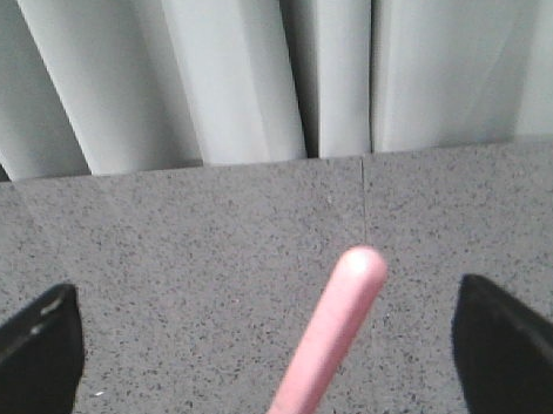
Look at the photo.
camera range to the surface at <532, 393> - 9 centimeters
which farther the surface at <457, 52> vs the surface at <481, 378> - the surface at <457, 52>
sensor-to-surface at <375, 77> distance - 42 centimeters
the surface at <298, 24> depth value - 42 centimeters
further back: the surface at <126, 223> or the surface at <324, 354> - the surface at <126, 223>
